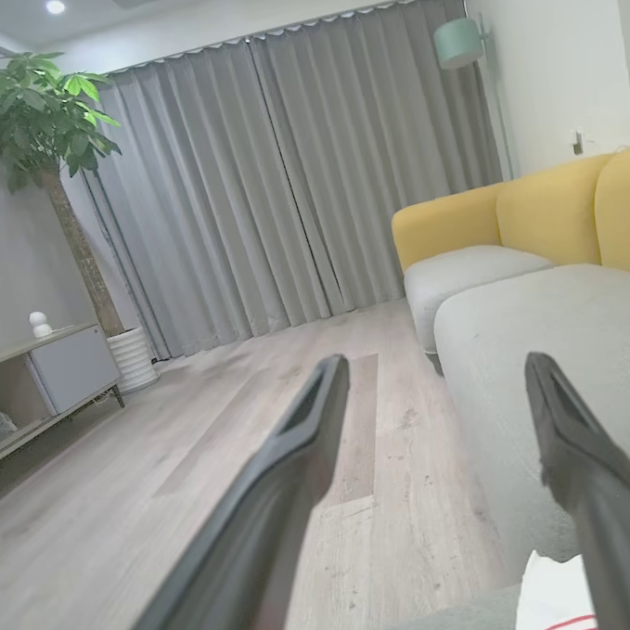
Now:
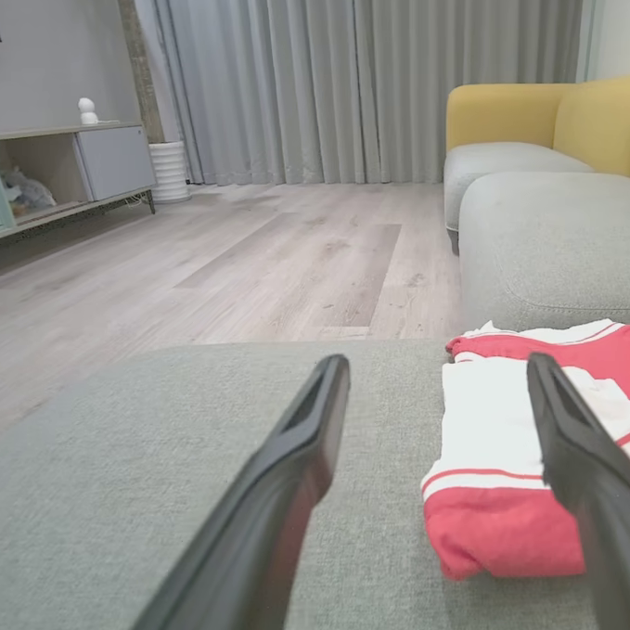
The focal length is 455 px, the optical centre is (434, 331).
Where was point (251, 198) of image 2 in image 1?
[221, 362]
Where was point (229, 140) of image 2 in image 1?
[189, 310]
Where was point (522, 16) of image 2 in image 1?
[438, 134]
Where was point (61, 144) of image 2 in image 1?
[15, 367]
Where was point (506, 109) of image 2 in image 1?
[448, 220]
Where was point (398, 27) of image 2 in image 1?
[328, 171]
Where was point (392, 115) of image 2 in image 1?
[341, 248]
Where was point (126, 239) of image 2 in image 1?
[96, 446]
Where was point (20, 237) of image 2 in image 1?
out of view
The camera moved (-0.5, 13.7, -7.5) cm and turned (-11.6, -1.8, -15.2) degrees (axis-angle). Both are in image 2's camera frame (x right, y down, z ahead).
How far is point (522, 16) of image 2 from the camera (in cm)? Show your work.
In image 1: (438, 134)
Lens distortion: too large to triangulate
Estimated depth ≈ 298.5 cm
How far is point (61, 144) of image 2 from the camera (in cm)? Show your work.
In image 1: (15, 367)
Lens distortion: too large to triangulate
Estimated depth ≈ 195.0 cm
